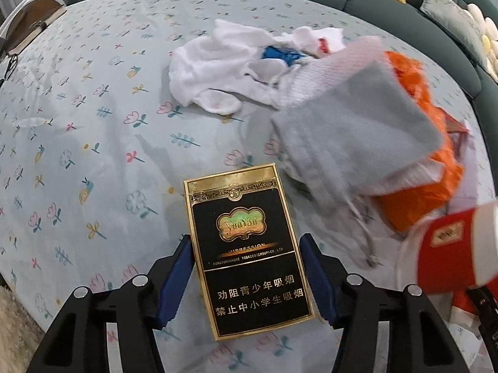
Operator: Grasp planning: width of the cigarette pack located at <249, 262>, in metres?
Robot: around 0.054m
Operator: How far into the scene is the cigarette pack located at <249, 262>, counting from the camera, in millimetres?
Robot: around 106mm
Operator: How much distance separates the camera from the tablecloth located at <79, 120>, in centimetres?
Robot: around 16.4cm
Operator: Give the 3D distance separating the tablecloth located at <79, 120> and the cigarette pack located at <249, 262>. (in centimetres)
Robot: around 20.3cm
